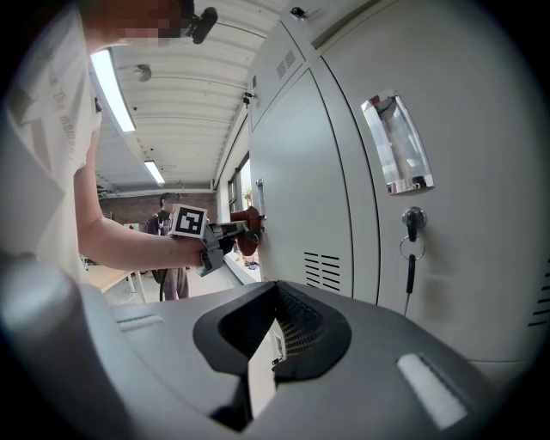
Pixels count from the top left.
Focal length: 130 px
ok so pixel (338, 186) and pixel (186, 155), which one is further away from the camera in this shot
pixel (186, 155)

Which of pixel (339, 126) and pixel (213, 307) is at the front, depth-wise?
pixel (213, 307)

Pixel (366, 202) and pixel (210, 120): which one is nearer to the camera?
pixel (366, 202)

how far is pixel (338, 186) from pixel (210, 120) in real life
Answer in millimetres.
2477

